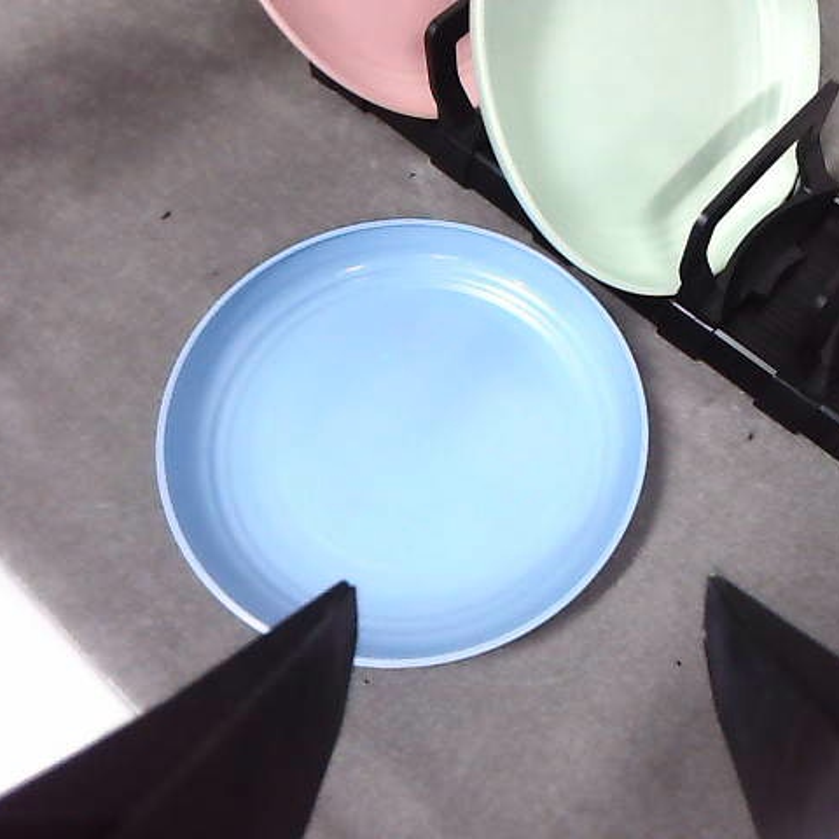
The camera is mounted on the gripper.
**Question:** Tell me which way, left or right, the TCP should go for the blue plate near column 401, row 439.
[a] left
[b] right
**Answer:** a

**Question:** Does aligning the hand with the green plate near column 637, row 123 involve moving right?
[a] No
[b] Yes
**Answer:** b

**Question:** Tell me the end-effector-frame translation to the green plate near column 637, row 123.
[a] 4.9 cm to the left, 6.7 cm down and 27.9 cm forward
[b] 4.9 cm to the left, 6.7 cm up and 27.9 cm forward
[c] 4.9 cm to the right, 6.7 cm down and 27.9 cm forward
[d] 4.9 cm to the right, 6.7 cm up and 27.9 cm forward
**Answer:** d

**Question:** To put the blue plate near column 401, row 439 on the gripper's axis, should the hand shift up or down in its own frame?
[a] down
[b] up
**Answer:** a

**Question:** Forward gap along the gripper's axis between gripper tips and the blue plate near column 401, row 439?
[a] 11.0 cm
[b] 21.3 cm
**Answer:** b

